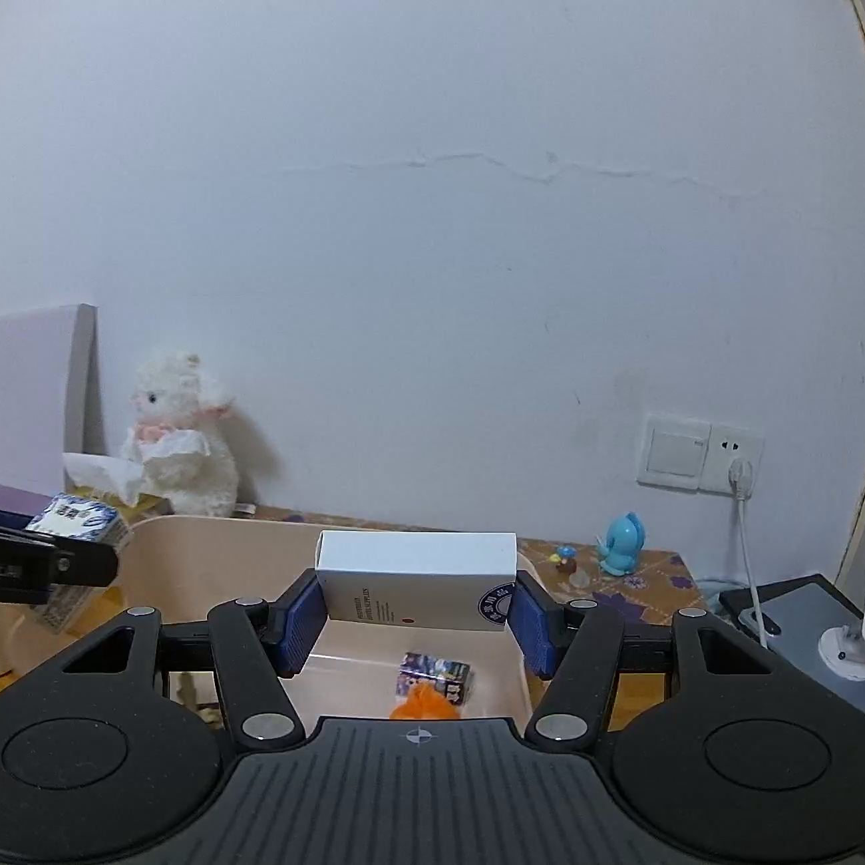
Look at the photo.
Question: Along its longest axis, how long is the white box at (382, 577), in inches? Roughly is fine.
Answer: roughly 2 inches

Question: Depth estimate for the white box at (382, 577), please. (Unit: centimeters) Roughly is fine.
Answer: roughly 12 centimeters

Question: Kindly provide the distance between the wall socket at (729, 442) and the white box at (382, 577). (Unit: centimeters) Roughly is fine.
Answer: roughly 55 centimeters

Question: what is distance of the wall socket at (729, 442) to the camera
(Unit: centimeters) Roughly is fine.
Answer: roughly 51 centimeters

